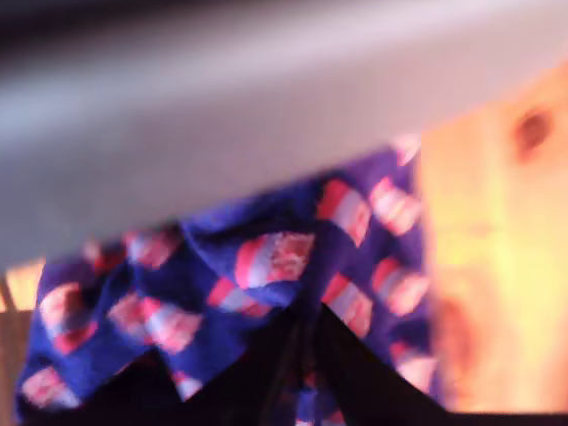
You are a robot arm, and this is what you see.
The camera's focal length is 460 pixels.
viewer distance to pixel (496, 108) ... 22.4 cm
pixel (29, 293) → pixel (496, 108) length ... 21.9 cm
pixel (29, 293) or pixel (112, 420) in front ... pixel (112, 420)
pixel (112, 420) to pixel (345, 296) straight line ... 8.7 cm
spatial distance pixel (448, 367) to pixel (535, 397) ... 5.0 cm
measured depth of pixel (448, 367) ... 21.1 cm
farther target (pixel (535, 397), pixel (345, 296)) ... pixel (535, 397)
